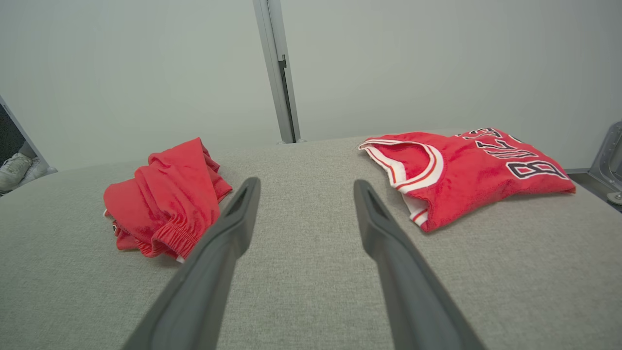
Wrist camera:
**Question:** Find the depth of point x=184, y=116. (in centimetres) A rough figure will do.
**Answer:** roughly 75 cm

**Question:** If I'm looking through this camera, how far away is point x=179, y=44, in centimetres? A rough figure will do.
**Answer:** roughly 64 cm

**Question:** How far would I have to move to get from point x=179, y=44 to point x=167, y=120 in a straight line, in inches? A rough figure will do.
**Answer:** roughly 10 in

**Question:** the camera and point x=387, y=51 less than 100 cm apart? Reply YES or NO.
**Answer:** YES

